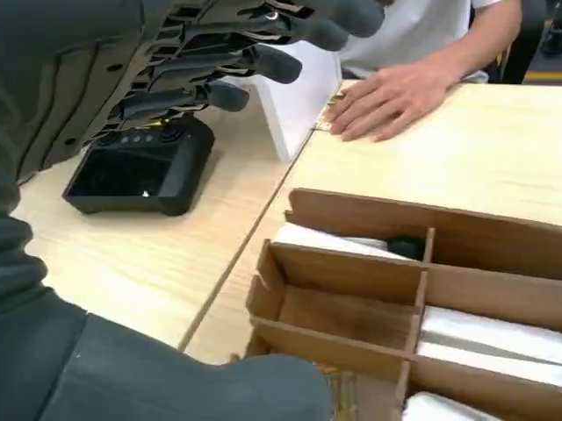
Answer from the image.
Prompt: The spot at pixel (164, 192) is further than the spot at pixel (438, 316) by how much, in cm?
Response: Something like 20.8 centimetres.

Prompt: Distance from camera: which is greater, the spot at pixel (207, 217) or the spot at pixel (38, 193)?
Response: The spot at pixel (38, 193) is more distant.

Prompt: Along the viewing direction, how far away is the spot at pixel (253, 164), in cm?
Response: The camera is 50.8 centimetres from the spot at pixel (253, 164).

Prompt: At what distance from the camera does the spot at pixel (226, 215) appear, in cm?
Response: Approximately 45.3 centimetres.

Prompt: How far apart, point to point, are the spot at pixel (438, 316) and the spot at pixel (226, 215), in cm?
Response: Around 27.7 centimetres, point to point.

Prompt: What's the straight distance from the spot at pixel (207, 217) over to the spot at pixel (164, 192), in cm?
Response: That's roughly 5.7 centimetres.

